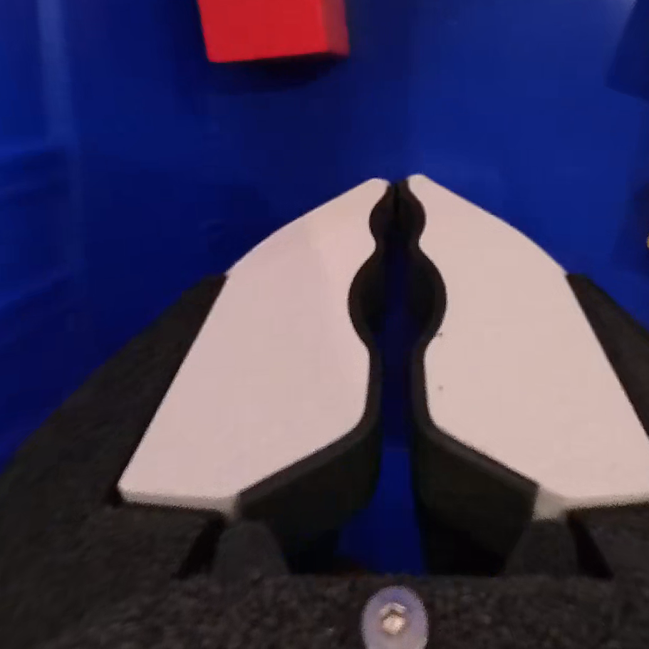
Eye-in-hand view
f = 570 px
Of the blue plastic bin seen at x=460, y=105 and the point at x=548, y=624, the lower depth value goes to the point at x=548, y=624.
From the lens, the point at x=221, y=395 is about 8.0 cm away.
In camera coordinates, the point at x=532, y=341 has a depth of 8.1 cm.
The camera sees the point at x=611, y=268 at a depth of 13.7 cm.
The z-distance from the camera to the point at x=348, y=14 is 12.8 cm.
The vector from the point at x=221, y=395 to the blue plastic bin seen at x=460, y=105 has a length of 9.2 cm.
